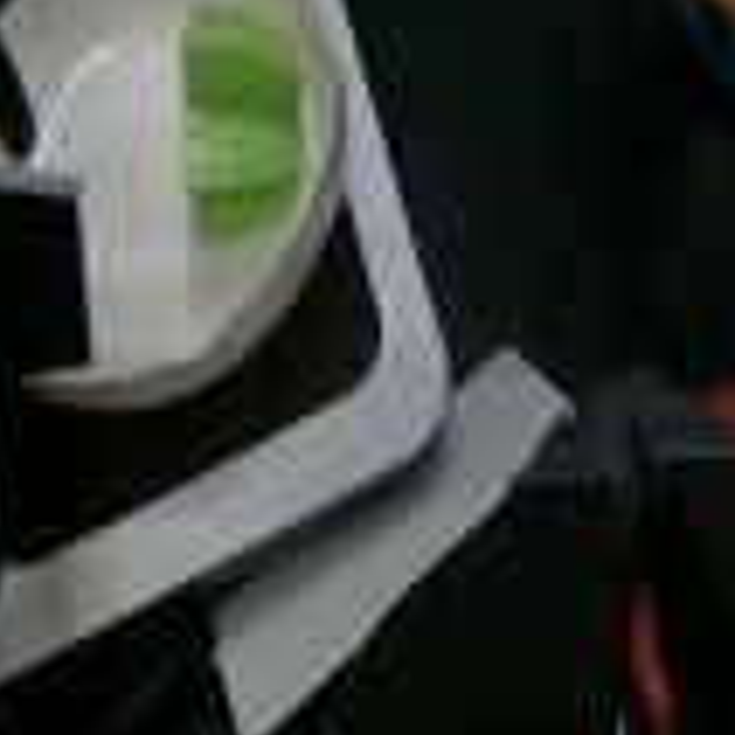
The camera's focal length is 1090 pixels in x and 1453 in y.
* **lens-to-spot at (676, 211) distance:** 324 millimeters
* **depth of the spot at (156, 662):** 308 millimeters
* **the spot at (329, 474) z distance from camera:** 289 millimeters
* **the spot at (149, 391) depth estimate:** 287 millimeters
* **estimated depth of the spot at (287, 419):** 299 millimeters
